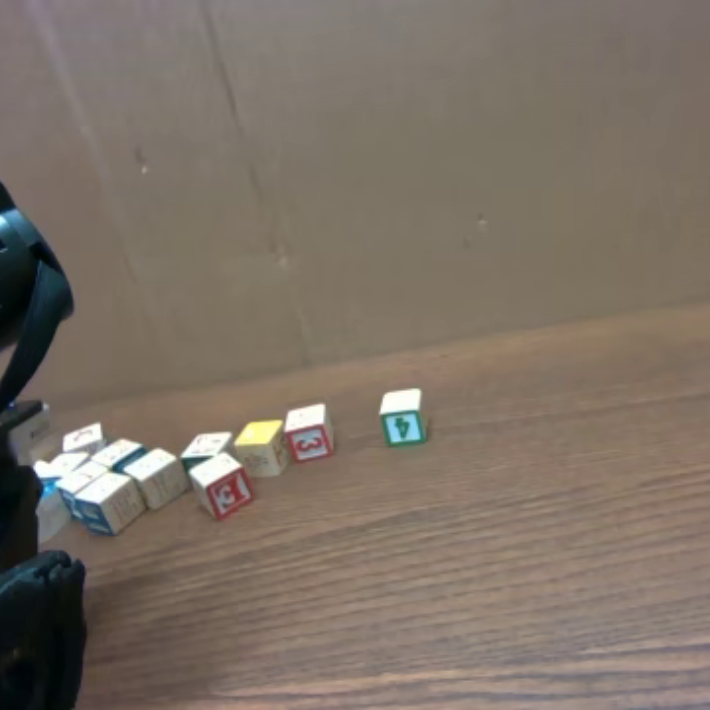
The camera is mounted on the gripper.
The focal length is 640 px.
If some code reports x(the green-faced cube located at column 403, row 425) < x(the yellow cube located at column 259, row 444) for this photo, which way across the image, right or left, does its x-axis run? Left
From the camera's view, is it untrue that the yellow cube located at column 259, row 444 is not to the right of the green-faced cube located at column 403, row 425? No
